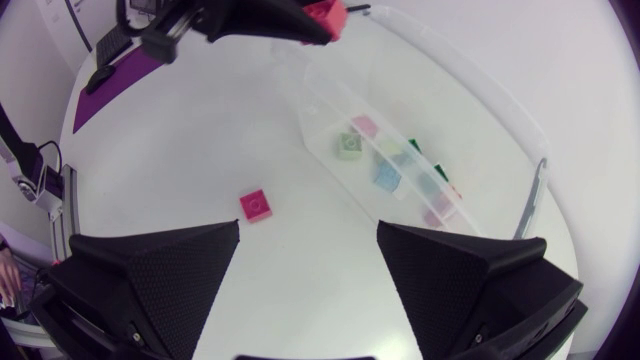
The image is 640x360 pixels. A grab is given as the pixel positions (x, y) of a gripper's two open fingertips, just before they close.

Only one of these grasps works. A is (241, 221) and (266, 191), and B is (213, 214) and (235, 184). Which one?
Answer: A

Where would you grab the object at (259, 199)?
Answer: [[238, 217], [275, 200]]

